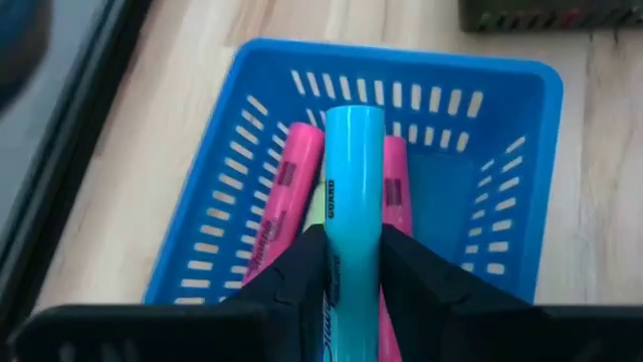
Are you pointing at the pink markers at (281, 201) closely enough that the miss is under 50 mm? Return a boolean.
true

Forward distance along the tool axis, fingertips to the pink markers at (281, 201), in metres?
0.040 m

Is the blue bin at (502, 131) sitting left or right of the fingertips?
right

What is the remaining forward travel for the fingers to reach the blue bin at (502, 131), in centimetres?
2.2 cm

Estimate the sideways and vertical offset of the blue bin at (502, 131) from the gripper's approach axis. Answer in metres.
right by 0.055 m, up by 0.033 m

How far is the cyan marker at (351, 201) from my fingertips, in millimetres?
24 mm

